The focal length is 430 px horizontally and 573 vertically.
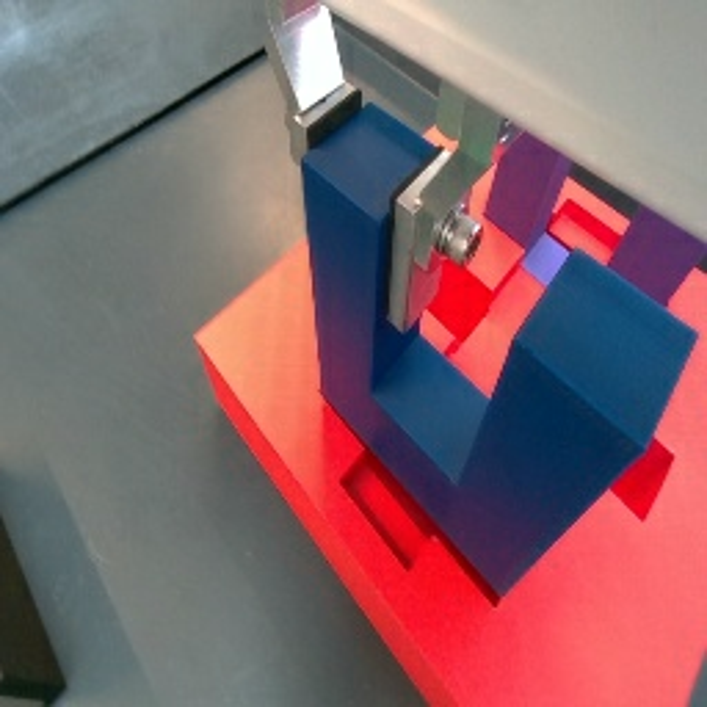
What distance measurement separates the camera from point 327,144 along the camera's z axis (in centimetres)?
13.0

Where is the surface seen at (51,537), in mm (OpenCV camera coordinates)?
(-159, 75, 230)

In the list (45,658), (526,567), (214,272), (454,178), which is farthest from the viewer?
(214,272)

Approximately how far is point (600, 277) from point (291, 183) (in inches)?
11.12

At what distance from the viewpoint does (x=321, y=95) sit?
0.426 feet

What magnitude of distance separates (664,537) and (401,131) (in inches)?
6.67

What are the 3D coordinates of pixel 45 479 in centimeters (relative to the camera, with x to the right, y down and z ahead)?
(-17.1, 5.4, 24.4)

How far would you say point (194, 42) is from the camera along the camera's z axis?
394mm

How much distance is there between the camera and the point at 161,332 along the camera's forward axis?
28.7 cm

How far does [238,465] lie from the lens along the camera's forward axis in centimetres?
25.0

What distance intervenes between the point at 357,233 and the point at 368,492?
0.106 m

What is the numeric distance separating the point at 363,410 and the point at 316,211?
0.070 m

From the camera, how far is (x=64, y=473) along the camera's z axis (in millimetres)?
245

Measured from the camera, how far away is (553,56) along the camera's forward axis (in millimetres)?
64

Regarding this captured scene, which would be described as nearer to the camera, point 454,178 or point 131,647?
point 454,178

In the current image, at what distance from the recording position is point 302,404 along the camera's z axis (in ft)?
0.679

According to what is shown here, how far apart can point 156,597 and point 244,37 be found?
381 millimetres

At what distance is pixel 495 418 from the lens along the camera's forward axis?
0.396 feet

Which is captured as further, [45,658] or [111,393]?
[111,393]

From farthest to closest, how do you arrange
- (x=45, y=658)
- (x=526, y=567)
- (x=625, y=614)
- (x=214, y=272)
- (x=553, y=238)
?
(x=214, y=272) → (x=553, y=238) → (x=45, y=658) → (x=625, y=614) → (x=526, y=567)

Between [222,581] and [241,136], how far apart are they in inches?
10.94

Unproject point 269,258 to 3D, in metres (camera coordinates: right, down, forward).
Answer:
(-0.056, -0.052, 0.316)

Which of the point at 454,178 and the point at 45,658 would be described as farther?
the point at 45,658
